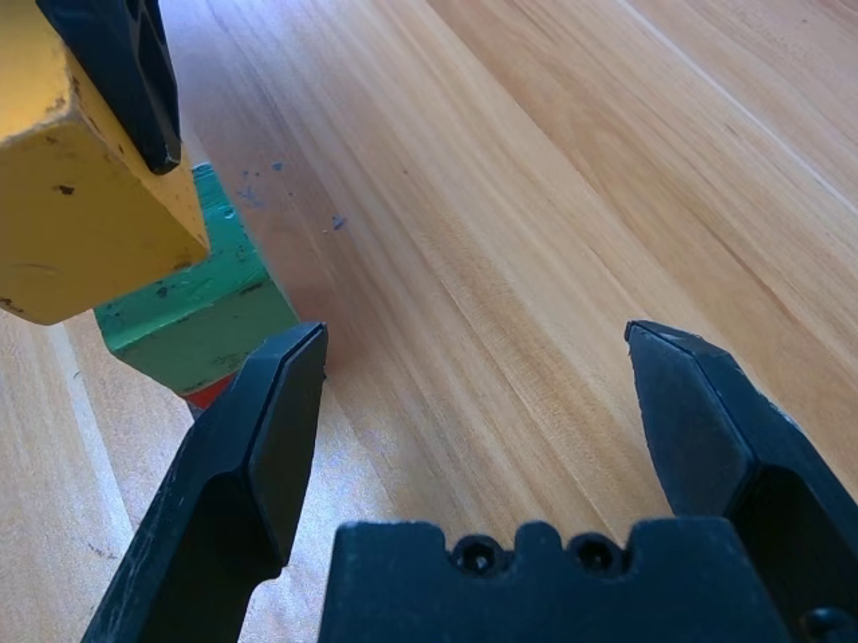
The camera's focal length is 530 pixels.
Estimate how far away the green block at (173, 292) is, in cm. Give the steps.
Actual size ≈ 3.9 cm
Edges: (102, 334), (254, 247)
Size in pixels = √((254 - 102)² + (334 - 247)²) = 175 px
Distance = focal length · actual size / size in pixels = 530 · 3.9 / 175 = 11.8 cm
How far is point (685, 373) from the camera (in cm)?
9.6
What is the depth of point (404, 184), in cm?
23.1
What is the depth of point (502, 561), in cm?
6.0
